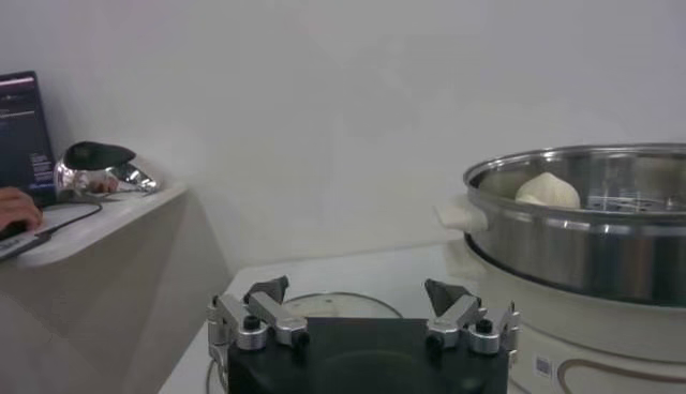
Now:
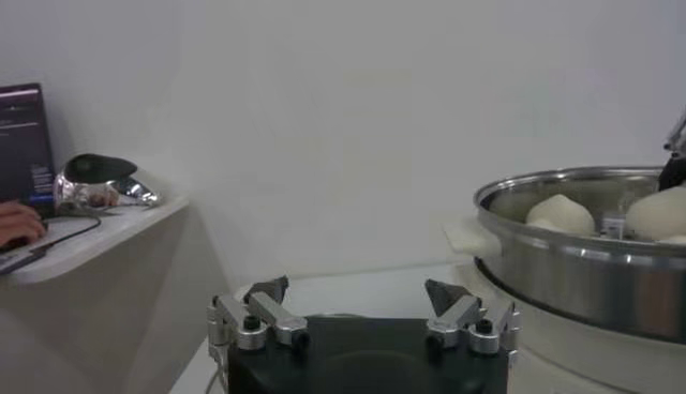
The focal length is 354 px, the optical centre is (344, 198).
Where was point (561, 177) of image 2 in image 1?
[547, 156]
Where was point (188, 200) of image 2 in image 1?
[186, 186]
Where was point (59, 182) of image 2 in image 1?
[59, 170]
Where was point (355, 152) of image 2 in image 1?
[350, 135]
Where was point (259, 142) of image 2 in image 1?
[256, 127]
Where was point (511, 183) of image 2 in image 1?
[500, 163]
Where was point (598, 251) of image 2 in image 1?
[579, 222]
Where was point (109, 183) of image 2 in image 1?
[109, 170]
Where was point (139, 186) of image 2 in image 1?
[138, 173]
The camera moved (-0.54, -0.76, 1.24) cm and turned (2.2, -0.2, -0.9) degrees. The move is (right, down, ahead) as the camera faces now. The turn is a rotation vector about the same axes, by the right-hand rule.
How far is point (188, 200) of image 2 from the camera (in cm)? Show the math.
Match in image 1: (186, 186)
Lens distortion: small
Without the rotation = (186, 186) rotated by (-2.2, 0.2, 0.9) degrees = (188, 197)
Shift in y = 197 - 200 = -3 px, too small to triangulate
Depth by eye: about 73.2 cm
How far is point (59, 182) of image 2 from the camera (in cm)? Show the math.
Match in image 1: (59, 170)
Lens distortion: small
Without the rotation = (59, 170) rotated by (-2.2, 0.2, 0.9) degrees = (62, 179)
Shift in x = 62 - 59 = 3 px, too small to triangulate
Depth by eye: about 66.0 cm
